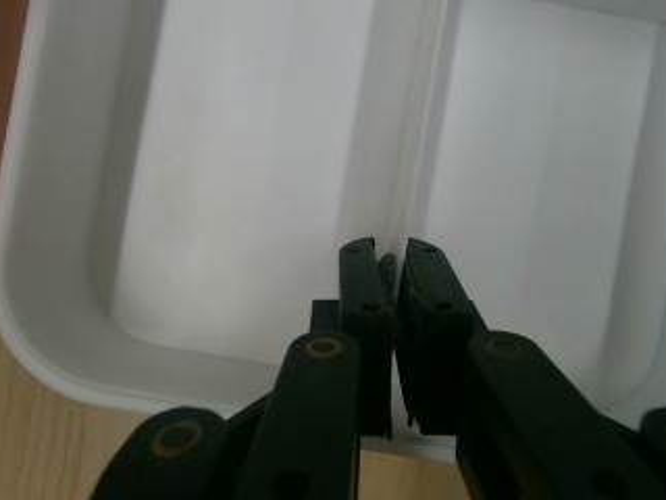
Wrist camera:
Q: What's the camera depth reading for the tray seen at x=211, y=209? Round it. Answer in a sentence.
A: The tray seen at x=211, y=209 appears at a camera distance of 17 cm.
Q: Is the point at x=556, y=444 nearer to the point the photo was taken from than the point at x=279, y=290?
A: Yes.
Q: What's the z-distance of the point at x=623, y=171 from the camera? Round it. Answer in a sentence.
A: Along the camera's viewing axis, the point at x=623, y=171 is 17 cm out.
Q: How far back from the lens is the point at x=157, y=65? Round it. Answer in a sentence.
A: From where the picture was taken, the point at x=157, y=65 is about 17 cm away.
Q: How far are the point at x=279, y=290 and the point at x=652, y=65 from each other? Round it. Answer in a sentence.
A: Measured in 3D, the distance from the point at x=279, y=290 to the point at x=652, y=65 is 16 cm.
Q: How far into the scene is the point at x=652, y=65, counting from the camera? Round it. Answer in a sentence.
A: Measured from the camera, the point at x=652, y=65 is 17 cm away.
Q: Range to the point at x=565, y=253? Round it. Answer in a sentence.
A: Measured from the camera, the point at x=565, y=253 is 17 cm away.
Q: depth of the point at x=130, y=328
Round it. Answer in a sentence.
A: Relative to the camera, the point at x=130, y=328 sits at a depth of 17 cm.
